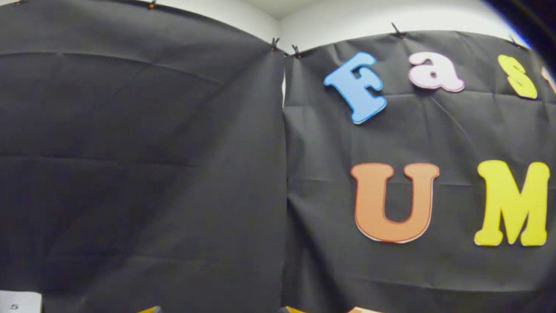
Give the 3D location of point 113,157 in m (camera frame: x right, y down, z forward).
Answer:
(-0.482, -0.018, 0.598)

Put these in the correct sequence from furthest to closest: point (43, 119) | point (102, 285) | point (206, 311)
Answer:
point (206, 311), point (102, 285), point (43, 119)

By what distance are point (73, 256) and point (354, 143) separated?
1.119 m

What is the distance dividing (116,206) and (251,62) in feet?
2.967

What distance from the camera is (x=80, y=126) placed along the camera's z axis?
53.5 centimetres

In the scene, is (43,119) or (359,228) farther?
(359,228)

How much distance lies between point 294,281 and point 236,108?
85.9 cm

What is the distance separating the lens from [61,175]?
48.4cm

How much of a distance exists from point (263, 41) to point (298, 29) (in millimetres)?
417

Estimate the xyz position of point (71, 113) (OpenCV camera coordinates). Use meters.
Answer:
(-0.593, -0.192, 0.514)

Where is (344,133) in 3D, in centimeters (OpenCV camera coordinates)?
(28.3, -12.1, 99.7)

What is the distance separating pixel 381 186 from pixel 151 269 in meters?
0.874

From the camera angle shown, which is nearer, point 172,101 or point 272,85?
point 172,101

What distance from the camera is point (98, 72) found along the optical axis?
577 millimetres

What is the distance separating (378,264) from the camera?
2.416 ft

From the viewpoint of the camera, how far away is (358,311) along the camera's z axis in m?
0.554

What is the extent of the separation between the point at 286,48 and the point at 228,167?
1.001 meters

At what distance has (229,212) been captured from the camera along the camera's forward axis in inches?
32.22

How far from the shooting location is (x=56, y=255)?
0.427 meters

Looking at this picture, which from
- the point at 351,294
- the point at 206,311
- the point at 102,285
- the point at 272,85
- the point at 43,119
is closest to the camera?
the point at 43,119

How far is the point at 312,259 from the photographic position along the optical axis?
2.953 feet

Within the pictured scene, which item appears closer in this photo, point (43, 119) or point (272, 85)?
point (43, 119)

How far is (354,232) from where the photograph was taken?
0.836 meters
